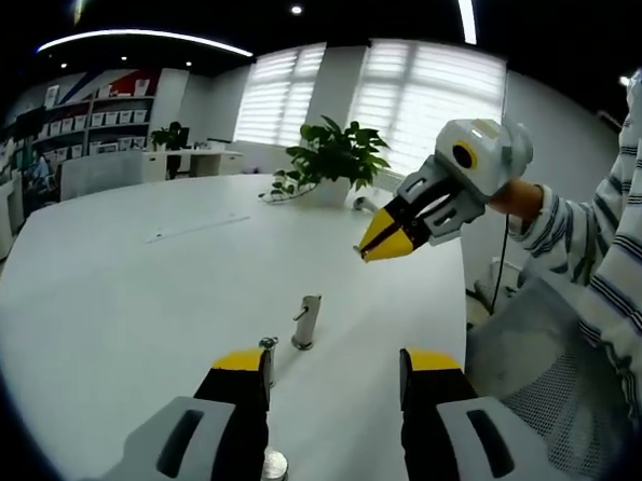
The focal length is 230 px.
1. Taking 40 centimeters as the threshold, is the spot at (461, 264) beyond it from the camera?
yes
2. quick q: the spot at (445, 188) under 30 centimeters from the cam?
yes
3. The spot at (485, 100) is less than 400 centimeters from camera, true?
yes
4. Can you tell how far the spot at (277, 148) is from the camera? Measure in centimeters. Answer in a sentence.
The depth is 320.0 centimeters.
